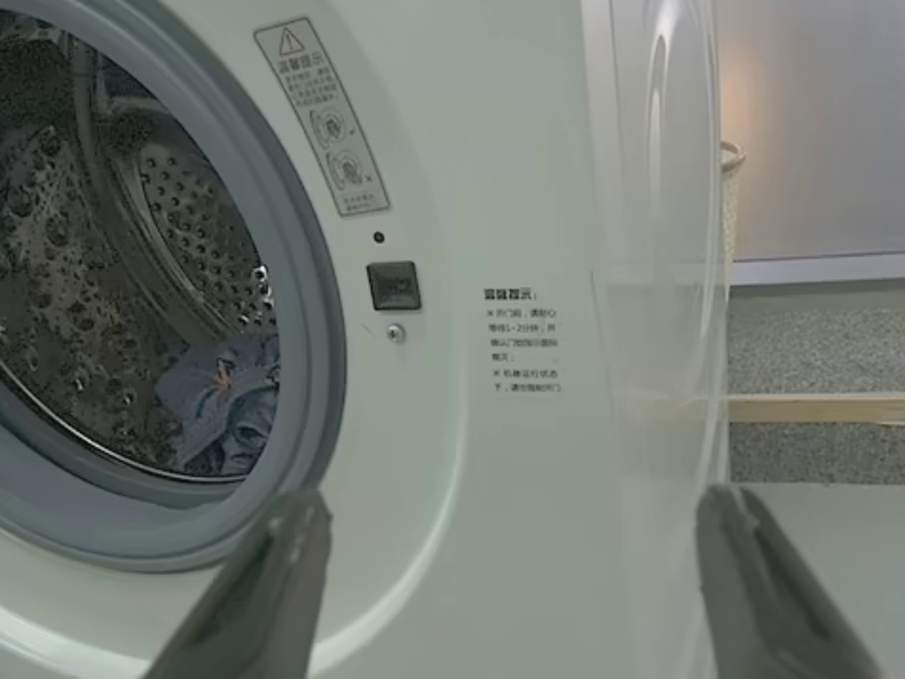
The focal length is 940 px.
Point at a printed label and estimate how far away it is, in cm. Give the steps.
Position in the image: (293, 48)
Opposite edges: (281, 22), (370, 212)
Apparent size = √((370 - 281)² + (212 - 22)²) = 210 px
Actual size ≈ 8.5 cm
Distance from the camera = focal length · actual size / apparent size = 940 · 8.5 / 210 = 38.0 cm
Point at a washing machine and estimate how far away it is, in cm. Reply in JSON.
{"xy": [183, 295], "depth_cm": 88.5}
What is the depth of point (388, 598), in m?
0.49
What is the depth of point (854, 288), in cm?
126.0
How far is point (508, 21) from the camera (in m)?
0.35
